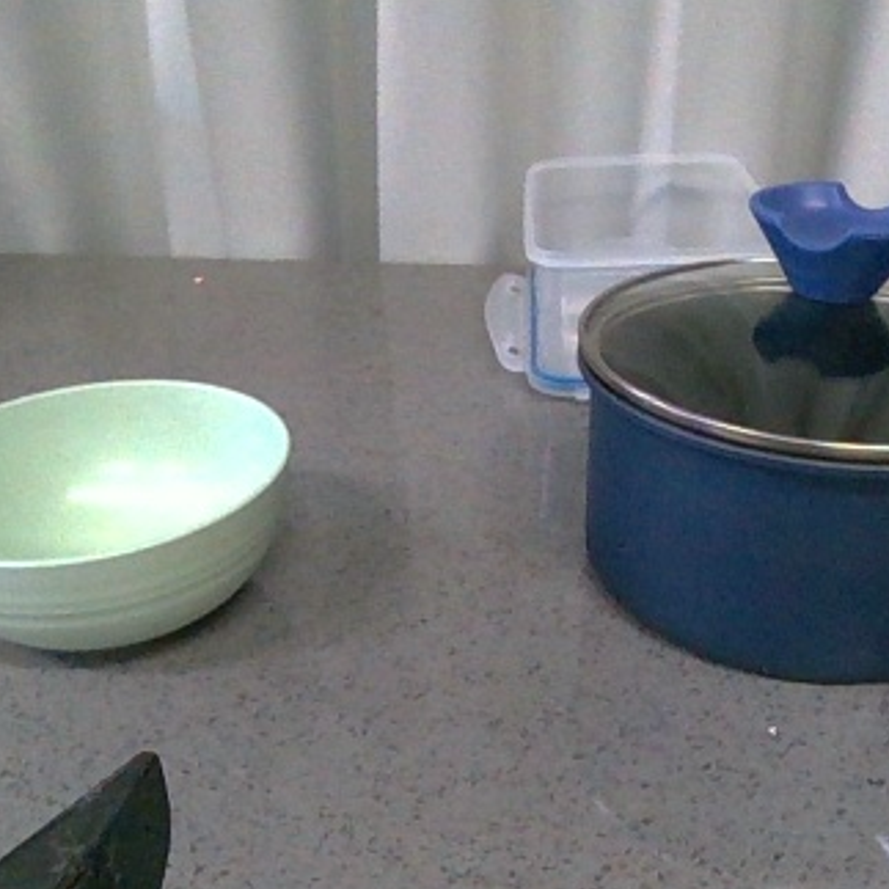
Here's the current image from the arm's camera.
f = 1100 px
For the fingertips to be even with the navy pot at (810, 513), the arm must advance 20.5 centimeters.
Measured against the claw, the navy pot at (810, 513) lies right.
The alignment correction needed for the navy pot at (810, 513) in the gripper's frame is 8.0 centimeters right and 8.4 centimeters down.
